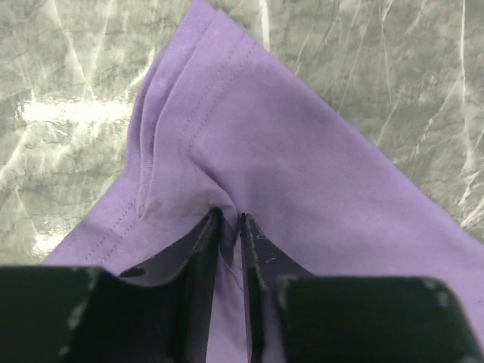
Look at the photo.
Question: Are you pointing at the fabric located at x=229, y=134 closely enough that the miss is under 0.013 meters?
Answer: no

